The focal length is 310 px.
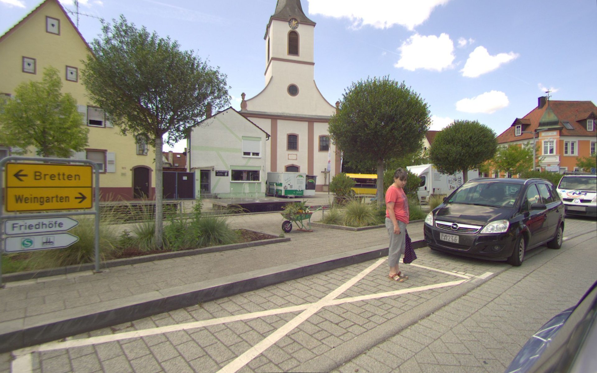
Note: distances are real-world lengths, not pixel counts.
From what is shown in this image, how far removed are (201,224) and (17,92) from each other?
37.5 feet

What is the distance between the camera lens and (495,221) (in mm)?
5582

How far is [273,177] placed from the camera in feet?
106

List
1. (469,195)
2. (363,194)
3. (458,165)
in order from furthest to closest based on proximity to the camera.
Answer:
(458,165) → (363,194) → (469,195)

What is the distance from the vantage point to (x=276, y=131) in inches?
1862

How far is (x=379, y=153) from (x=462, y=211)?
4.43m

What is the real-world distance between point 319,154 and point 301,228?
41.0 m

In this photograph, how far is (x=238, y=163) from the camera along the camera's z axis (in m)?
28.9

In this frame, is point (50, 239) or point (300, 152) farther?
point (300, 152)

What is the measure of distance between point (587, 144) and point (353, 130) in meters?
46.3

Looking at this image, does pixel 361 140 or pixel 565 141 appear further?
pixel 565 141

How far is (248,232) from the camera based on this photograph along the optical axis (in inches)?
293

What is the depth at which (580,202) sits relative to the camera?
520 inches

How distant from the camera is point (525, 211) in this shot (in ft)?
18.9

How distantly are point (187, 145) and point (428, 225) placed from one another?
26387 mm

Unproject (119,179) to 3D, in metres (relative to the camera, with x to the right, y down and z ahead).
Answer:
(-12.43, -0.22, 21.91)

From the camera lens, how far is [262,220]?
422 inches

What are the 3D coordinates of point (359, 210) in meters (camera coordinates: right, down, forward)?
(1.98, 0.82, 9.36)

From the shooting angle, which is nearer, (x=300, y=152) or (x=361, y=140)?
(x=361, y=140)

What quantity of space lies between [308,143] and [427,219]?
4259 cm

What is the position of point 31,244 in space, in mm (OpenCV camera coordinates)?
(-3288, 734, 3857)

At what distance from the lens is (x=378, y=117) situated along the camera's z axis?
9699mm

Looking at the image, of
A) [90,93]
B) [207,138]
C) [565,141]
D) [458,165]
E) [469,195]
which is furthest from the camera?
[565,141]
